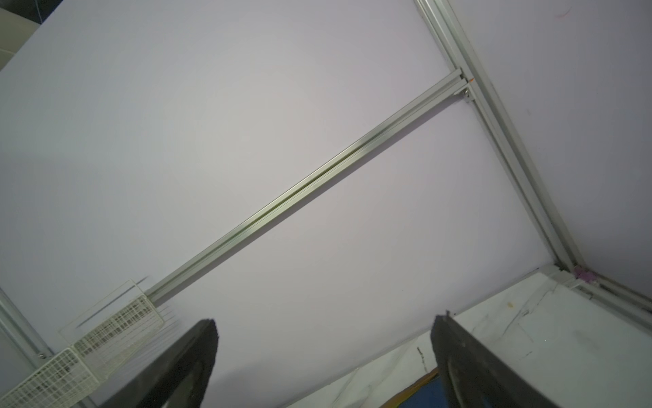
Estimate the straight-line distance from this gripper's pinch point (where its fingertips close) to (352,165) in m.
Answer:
0.40

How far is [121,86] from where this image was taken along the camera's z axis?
484 mm

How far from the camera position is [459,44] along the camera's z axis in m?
0.40

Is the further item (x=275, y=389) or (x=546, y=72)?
(x=275, y=389)

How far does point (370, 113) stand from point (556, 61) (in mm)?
258

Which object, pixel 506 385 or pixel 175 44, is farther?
pixel 175 44

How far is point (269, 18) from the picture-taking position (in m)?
0.44

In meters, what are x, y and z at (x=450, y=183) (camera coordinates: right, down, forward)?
(0.261, -0.030, 0.464)

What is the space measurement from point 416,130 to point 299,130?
0.23 m

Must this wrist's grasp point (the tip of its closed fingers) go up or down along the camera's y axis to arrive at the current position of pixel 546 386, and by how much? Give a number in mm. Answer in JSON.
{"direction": "down", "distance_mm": 186}

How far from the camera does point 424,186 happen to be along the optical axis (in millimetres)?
469

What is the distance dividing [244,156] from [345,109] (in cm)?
22.7

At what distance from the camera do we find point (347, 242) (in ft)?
1.65

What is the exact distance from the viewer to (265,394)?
58.3 cm

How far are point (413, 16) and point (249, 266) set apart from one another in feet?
1.90

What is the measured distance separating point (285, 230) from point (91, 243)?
1.572 ft

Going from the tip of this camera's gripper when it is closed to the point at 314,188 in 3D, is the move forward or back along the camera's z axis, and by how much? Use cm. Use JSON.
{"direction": "forward", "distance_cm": 36.3}

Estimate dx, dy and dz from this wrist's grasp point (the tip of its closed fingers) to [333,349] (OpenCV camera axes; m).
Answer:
(0.027, 0.284, 0.451)

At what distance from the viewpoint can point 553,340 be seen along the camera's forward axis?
0.35 metres

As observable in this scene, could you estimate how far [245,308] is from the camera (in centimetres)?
55.1

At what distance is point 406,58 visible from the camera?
429mm

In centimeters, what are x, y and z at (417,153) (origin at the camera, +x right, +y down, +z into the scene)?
(19.3, -8.6, 46.1)

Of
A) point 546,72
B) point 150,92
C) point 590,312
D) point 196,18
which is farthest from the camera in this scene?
point 150,92

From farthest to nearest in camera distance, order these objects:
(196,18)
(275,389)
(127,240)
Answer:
(275,389) > (127,240) > (196,18)

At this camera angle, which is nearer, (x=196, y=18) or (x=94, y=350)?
(x=196, y=18)

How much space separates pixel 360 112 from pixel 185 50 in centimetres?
37.1

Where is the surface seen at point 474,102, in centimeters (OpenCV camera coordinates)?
(28.5, -16.8, 42.6)
